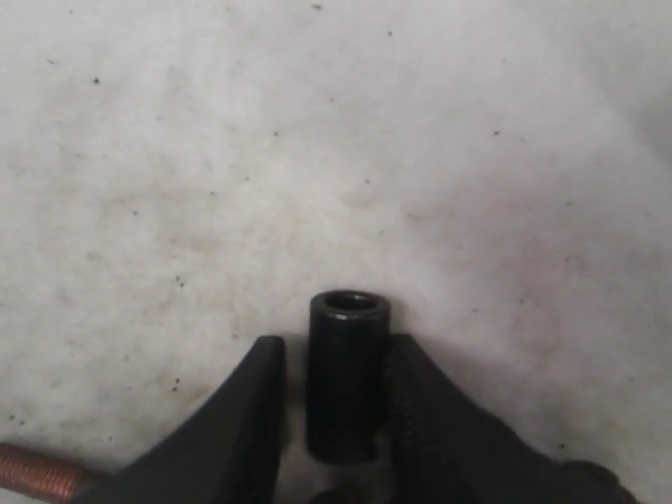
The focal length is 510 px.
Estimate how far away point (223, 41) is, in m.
0.112
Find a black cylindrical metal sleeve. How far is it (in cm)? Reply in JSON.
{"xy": [347, 390], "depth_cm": 10.7}
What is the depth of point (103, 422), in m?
0.130
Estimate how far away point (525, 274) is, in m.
0.116
